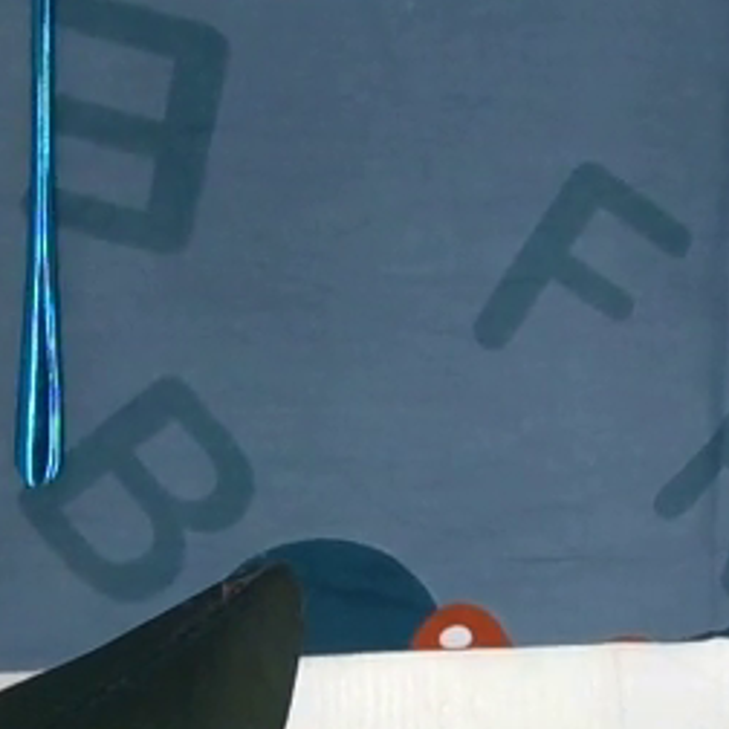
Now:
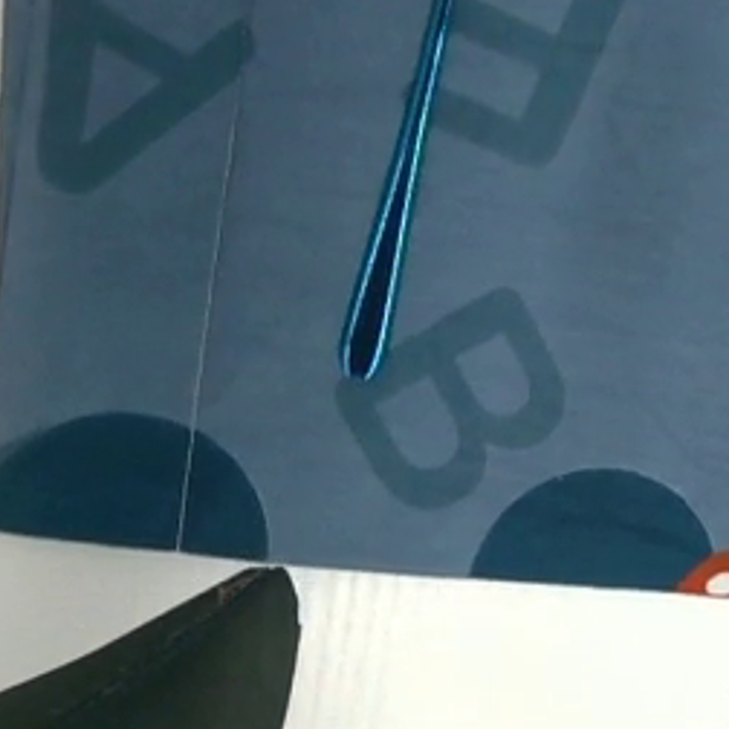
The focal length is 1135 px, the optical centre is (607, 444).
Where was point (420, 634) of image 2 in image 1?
hidden
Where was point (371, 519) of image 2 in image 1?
[80, 617]
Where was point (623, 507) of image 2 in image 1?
[336, 575]
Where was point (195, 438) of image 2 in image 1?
out of view
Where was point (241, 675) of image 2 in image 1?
on the gripper
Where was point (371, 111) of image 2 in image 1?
out of view
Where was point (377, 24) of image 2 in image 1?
out of view
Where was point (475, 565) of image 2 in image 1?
hidden
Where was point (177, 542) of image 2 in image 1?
out of view
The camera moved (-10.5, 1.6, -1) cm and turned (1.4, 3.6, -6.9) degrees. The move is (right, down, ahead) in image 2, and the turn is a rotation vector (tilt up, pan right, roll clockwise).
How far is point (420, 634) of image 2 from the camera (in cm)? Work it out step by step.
Match in image 1: hidden, so can't triangulate
Depth ≈ 32.2 cm
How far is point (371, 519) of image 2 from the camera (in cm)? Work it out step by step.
Match in image 1: (80, 617)
Lens distortion: small
Corrected for the turn = (80, 617) rotated by (-1.4, -3.6, 6.9) degrees = (-31, 580)
Parallax in x = -31 - 371 = -402 px
Pixels from centre = -31 - 607 = -638 px
Depth = (focal length × move right - pixels from centre × move ahead) / parallax = (1135 × (-10.5) - (-638) × (-1)) / (-402) = (-11917.5 - 638) / (-402) = -12555.5 / (-402) = 31.2 cm
